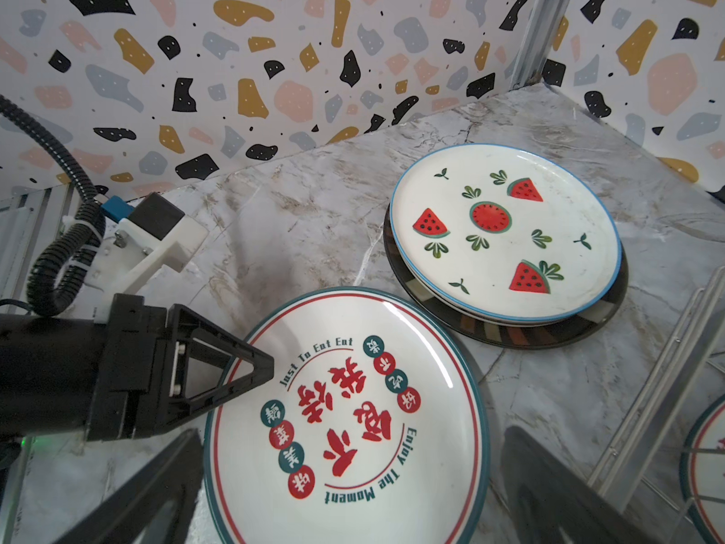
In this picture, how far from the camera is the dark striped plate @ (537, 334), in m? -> 0.249 m
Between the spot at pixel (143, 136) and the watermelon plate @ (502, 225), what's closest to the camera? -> The watermelon plate @ (502, 225)
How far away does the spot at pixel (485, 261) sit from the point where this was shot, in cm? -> 28.2 cm
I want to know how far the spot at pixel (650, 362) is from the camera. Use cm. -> 26.0 cm
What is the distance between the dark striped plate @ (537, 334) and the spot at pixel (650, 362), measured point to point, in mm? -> 102 mm
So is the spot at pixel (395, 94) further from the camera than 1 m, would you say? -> No
